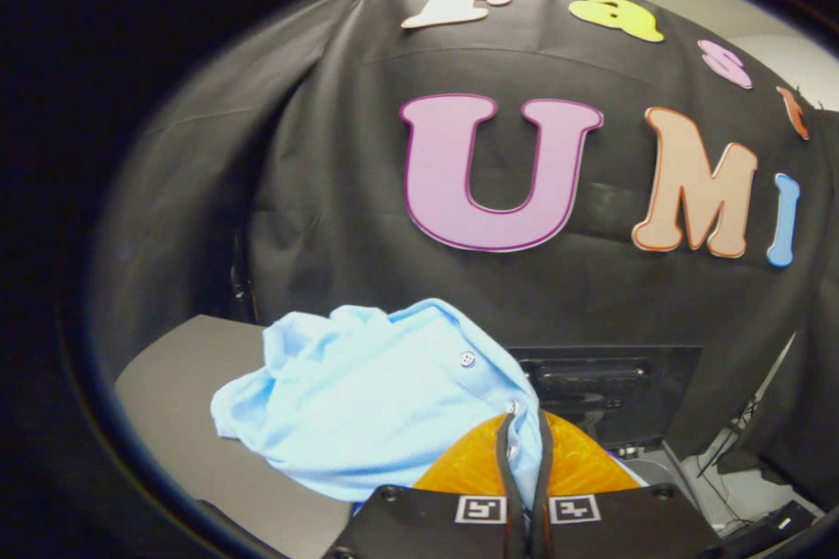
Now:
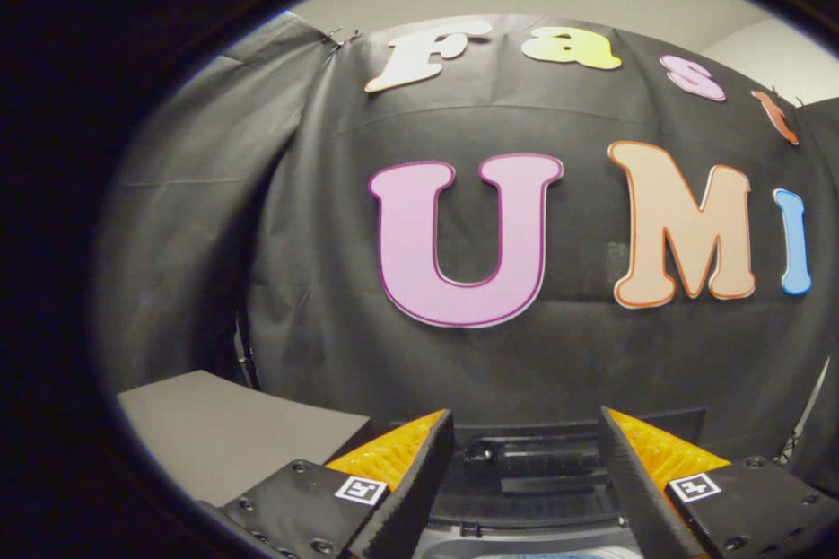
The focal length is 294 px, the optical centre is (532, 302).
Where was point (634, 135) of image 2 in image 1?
[667, 104]
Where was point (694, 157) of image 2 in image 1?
[715, 132]
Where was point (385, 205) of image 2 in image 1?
[417, 131]
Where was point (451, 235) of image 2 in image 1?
[485, 165]
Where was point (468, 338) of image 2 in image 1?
[490, 262]
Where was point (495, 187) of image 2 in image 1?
[536, 125]
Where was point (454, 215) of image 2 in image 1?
[490, 147]
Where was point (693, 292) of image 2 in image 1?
[694, 245]
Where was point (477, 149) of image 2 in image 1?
[519, 91]
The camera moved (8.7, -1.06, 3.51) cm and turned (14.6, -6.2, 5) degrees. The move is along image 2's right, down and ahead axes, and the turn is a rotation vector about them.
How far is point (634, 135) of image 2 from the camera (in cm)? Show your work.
Same point in image 1: (667, 104)
Lens distortion: too large to triangulate
Estimated depth ≈ 42.9 cm
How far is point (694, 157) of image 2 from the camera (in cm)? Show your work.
Same point in image 1: (715, 132)
Lens distortion: too large to triangulate
Estimated depth ≈ 44.2 cm
